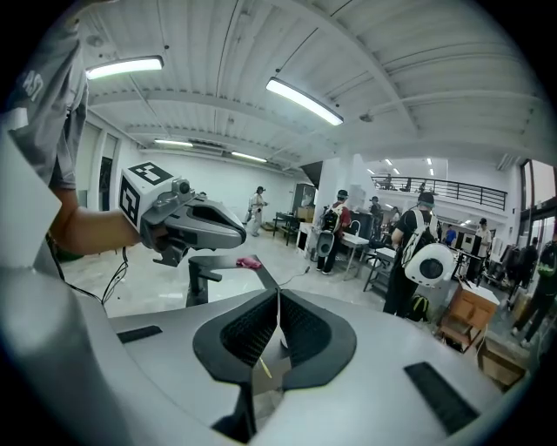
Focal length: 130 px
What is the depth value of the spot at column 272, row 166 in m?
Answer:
Roughly 4.87 metres
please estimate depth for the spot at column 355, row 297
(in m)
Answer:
Roughly 1.76 metres
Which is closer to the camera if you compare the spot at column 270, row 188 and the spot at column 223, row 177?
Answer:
The spot at column 223, row 177
